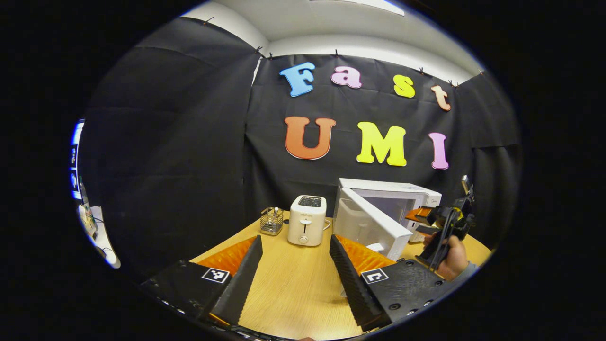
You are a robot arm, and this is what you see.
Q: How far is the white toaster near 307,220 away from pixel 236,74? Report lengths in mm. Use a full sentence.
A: Measured point to point, the white toaster near 307,220 and pixel 236,74 are 1012 mm apart.
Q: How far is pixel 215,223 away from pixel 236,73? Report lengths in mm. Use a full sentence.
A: Measured point to point, pixel 215,223 and pixel 236,73 are 1050 mm apart.
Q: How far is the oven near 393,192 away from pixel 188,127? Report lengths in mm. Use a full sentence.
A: Measured point to point, the oven near 393,192 and pixel 188,127 are 904 mm apart.
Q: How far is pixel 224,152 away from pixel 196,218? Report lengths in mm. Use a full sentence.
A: Measured point to point, pixel 224,152 and pixel 196,218 are 433 mm apart.
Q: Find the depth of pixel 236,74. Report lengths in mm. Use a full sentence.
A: The image puts pixel 236,74 at a depth of 708 mm.
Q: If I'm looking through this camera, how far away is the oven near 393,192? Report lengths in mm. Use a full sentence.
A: From the look of it, the oven near 393,192 is 429 mm from the camera.
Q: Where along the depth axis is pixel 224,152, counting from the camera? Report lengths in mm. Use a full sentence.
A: Pixel 224,152 has a depth from the camera of 758 mm.
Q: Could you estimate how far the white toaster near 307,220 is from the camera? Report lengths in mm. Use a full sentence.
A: Relative to the camera, the white toaster near 307,220 sits at a depth of 457 mm.
